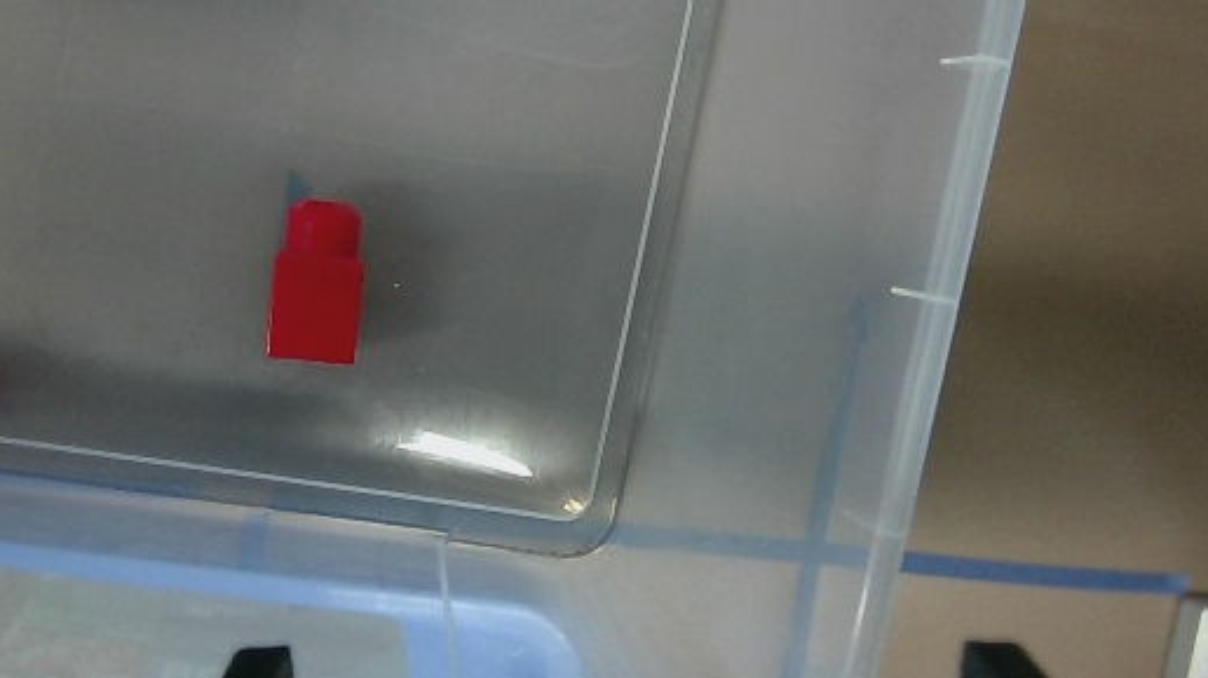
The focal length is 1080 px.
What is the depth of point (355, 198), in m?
0.416
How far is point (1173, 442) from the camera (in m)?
0.496
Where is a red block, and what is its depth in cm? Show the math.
Pixel: (320, 273)
Edge pixels: (310, 361), (325, 199)
Apparent size = sqrt((325 - 310)^2 + (361 - 199)^2) = 163 px
Actual size ≈ 5.8 cm
Distance from the camera = focal length * actual size / apparent size = 1080 * 5.8 / 163 = 38.4 cm
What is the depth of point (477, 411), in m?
0.434
